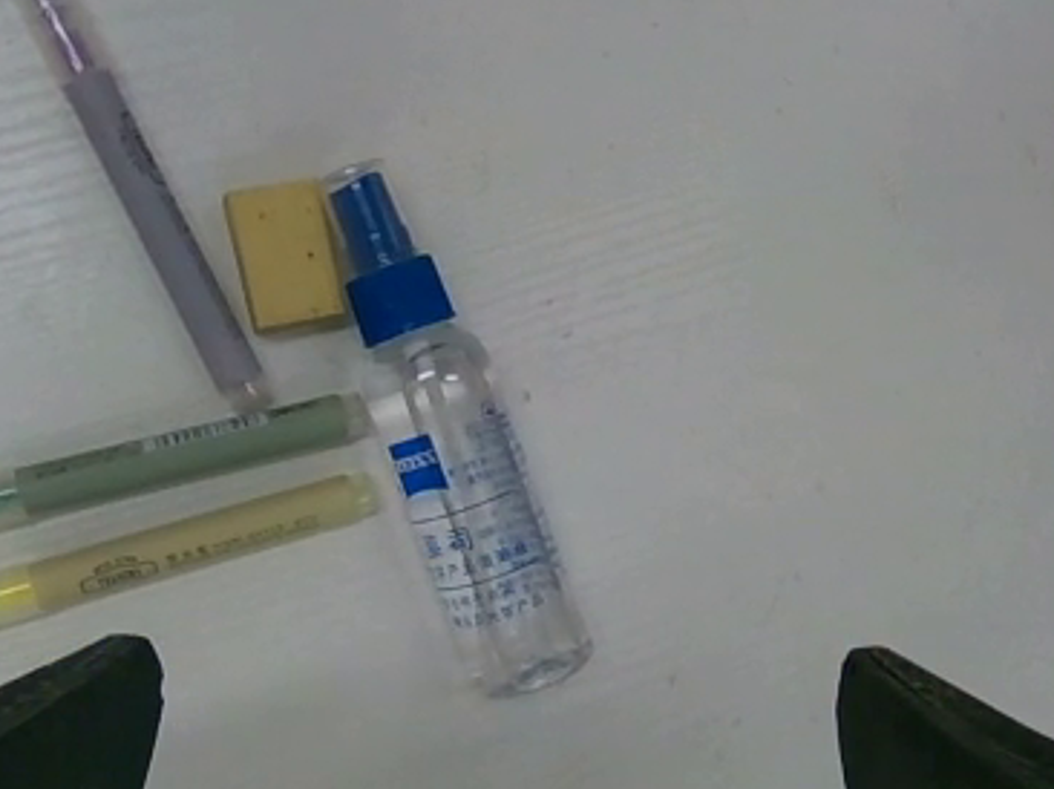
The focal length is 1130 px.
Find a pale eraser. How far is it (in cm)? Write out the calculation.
Pixel: (277, 223)
Edge pixels: (271, 186), (298, 328)
Size in pixels = √((298 - 271)² + (328 - 186)²) = 145 px
Real size ≈ 3.3 cm
Depth = focal length × real size / size in pixels = 1130 × 3.3 / 145 = 25.7 cm
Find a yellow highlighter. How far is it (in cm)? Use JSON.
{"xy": [10, 597], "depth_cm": 25.3}
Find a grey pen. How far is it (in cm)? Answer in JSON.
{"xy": [93, 93], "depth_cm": 25.1}
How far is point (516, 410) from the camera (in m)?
0.295
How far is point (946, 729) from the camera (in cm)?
11.2
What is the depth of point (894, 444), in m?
0.334
